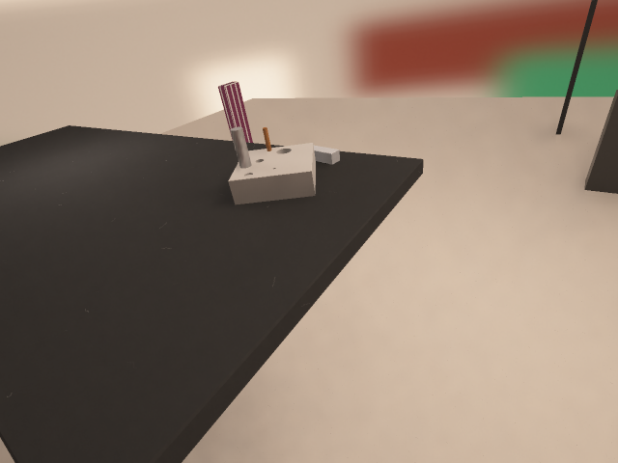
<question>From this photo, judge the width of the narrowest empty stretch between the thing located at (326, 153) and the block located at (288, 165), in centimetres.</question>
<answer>1 cm</answer>
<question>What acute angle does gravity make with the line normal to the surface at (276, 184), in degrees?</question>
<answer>90 degrees</answer>
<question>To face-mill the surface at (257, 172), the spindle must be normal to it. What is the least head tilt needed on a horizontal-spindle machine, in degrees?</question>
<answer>89 degrees</answer>
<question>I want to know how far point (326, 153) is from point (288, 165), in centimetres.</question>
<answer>11 cm</answer>
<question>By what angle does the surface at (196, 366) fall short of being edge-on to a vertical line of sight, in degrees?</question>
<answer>90 degrees</answer>
